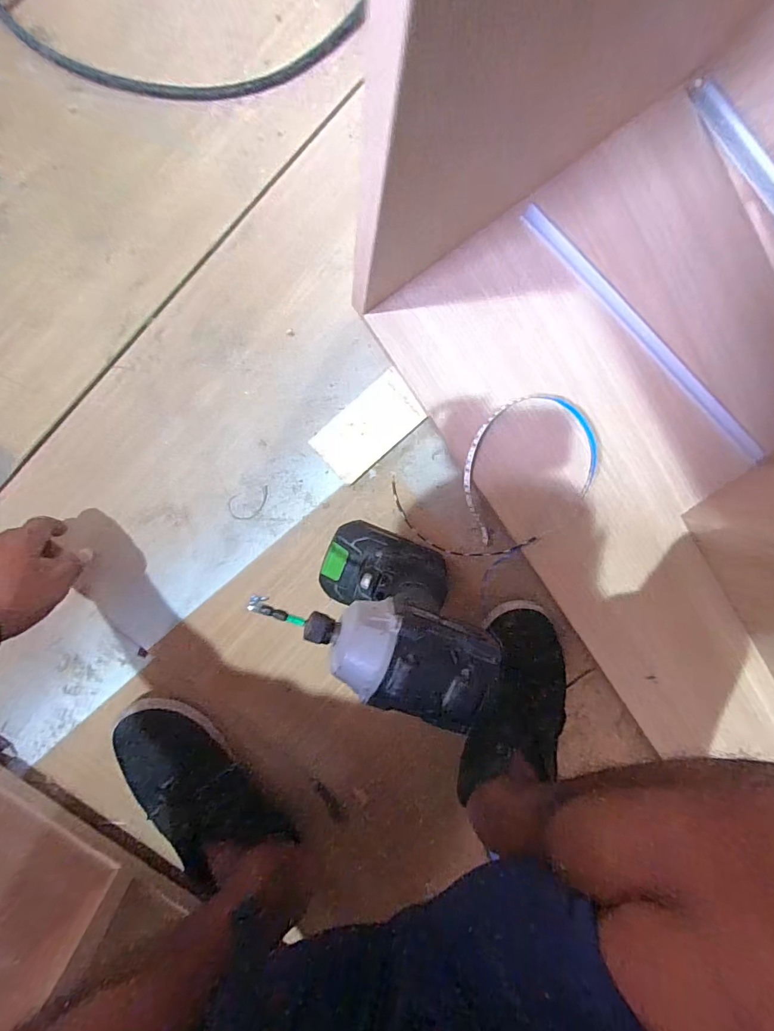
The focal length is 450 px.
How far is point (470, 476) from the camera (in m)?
0.44
